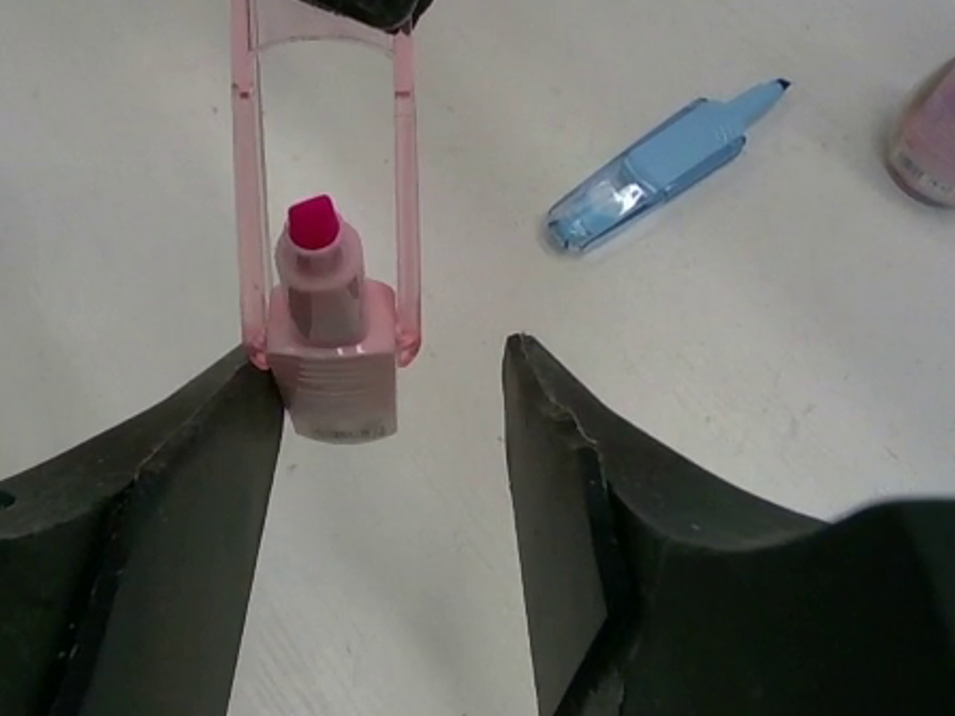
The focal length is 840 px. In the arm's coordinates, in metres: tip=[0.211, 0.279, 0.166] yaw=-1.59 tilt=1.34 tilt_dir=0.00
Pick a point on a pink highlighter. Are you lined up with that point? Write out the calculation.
Pink highlighter: at (323, 323)
Spot straight below the gripper: (392, 353)
Gap right in the picture ≈ -0.007 m
Gap up in the picture ≈ -0.009 m (as if seen from straight overhead; perspective puts the point's pixel above the landing spot)
Picture right, in the arm's axes = (cos(yaw), sin(yaw)) = (cos(-1.59), sin(-1.59)) = (-0.019, -1.000)
Picture up, in the arm's axes = (-sin(yaw), cos(yaw)) = (1.000, -0.019)
Move = gap right · picture right + gap up · picture up = -0.007 · (-0.019, -1.000) + (-0.009) · (1.000, -0.019) = (-0.009, 0.007) m
New position = tip + move = (0.211, 0.279) + (-0.009, 0.007) = (0.202, 0.286) m
Distance to move = √((-0.009)² + 0.007²) = 0.011 m
Lined up (within 0.02 m)? 0.011 < 0.02, so yes
